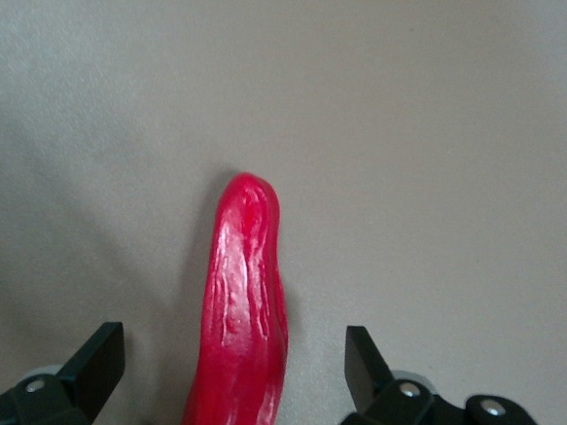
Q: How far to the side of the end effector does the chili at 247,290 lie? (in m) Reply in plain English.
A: 0.006 m to the right.
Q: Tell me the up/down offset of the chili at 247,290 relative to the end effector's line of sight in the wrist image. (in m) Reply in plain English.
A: Target offset 0.032 m up.
